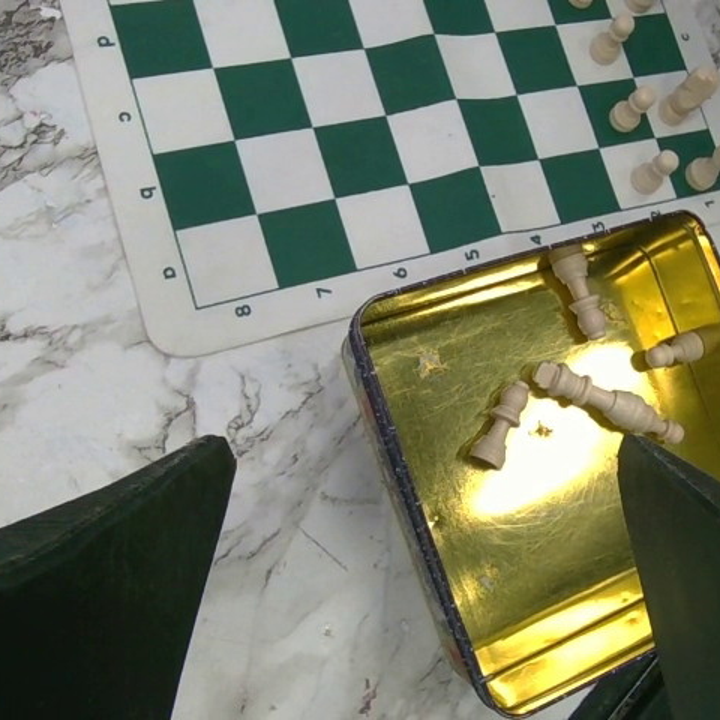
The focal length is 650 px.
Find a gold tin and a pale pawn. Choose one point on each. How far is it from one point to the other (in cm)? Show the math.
Gold tin: at (516, 539), depth: about 30.2 cm
Pale pawn: at (489, 446), depth: about 29.2 cm
Offset across the image: about 4.6 cm
Depth offset = 30.2 - 29.2 = 1.0 cm
Straight-line distance = sqrt(offset across the image^2 + depth offset^2) = sqrt(4.6^2 + 1.0^2) = 4.7 cm
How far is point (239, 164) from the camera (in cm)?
29.9
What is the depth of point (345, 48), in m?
0.32
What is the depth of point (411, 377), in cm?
30.1
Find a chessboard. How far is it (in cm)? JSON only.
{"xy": [353, 146], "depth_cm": 31.5}
